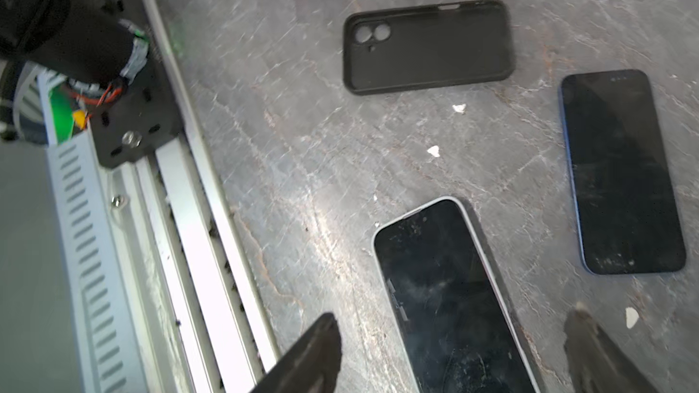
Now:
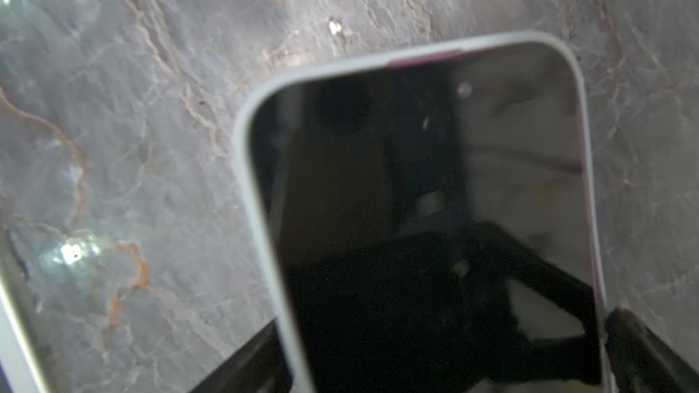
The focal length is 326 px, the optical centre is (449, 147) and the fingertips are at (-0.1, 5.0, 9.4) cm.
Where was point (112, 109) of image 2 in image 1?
[311, 282]
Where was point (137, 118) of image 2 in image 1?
[319, 282]
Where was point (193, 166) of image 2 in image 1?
[339, 293]
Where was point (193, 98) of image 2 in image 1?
[337, 266]
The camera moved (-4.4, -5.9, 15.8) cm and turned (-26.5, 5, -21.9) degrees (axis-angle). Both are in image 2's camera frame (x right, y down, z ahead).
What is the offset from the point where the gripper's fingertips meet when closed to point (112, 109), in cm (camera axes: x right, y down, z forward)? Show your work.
Match in image 1: (311, 282)
Lens distortion: small
Corrected for the turn = (311, 282) rotated by (26.5, -5, 21.9) degrees = (270, 64)
Shift in x = 270 − 112 = 158 px
Pixels from centre = 270 − 449 = -179 px
Depth = (focal length × move right − pixels from centre × move ahead) ÷ shift = (326 × (-4.4) − (-179) × 15.8) ÷ 158 = (-1434.4 − (-2828.2)) ÷ 158 = 1393.8 ÷ 158 = 8.8 cm
Right of the camera = (x − centre x) × depth ÷ focal length = (112 − 449) × 8.8 ÷ 326 = -9.1 cm
Down from the camera = (y − centre y) × depth ÷ focal length = (109 − 147) × 8.8 ÷ 326 = -1.0 cm
Offset = (right, down, depth) − fingertips = (-9.1, -1.0, 8.8) − (-0.1, 5.0, 9.4) = (-9.0, -6.0, -0.6) cm
Between the fingers? no
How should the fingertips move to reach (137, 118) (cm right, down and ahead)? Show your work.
Match in image 1: (319, 282)
Lens distortion: small
Corrected for the turn = (319, 282) rotated by (26.5, -5, 21.9) degrees = (279, 67)
Shift in x = 279 − 137 = 142 px
Pixels from centre = 279 − 449 = -170 px
Depth = (focal length × move right − pixels from centre × move ahead) ÷ shift = (326 × (-4.4) − (-170) × 15.8) ÷ 142 = (-1434.4 − (-2686)) ÷ 142 = 1251.6 ÷ 142 = 8.8 cm
Right of the camera = (x − centre x) × depth ÷ focal length = (137 − 449) × 8.8 ÷ 326 = -8.4 cm
Down from the camera = (y − centre y) × depth ÷ focal length = (118 − 147) × 8.8 ÷ 326 = -0.8 cm
Offset = (right, down, depth) − fingertips = (-8.4, -0.8, 8.8) − (-0.1, 5.0, 9.4) = (-8.3, -5.8, -0.6) cm
Between the fingers? no
